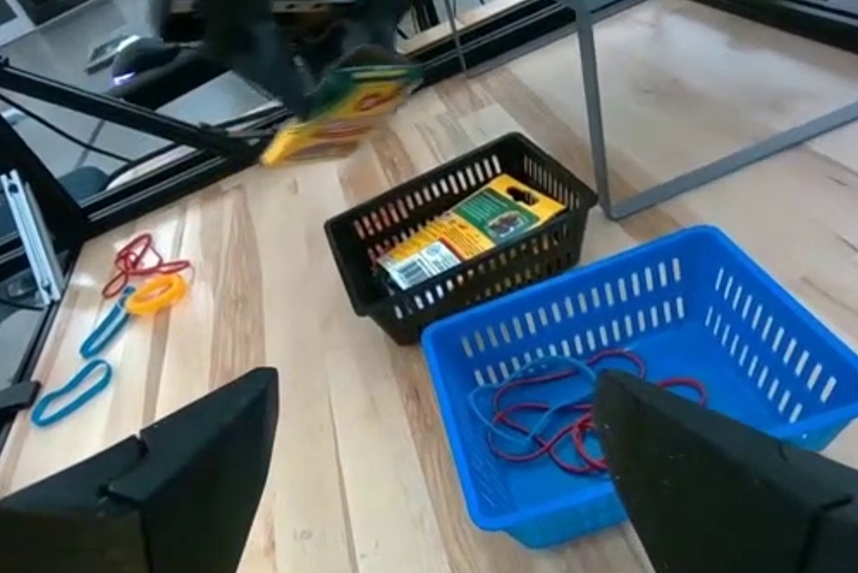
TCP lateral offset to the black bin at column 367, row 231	Left by 2.4 cm.
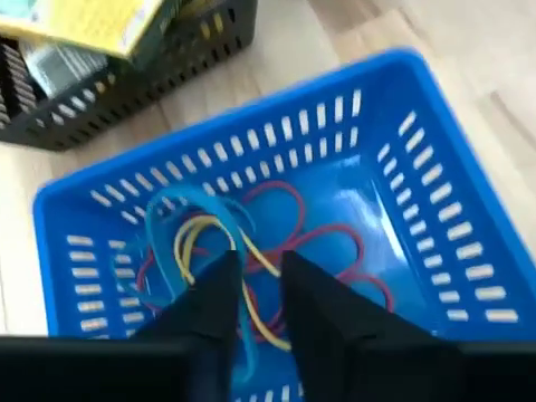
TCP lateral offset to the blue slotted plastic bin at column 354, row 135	Right by 4.6 cm.
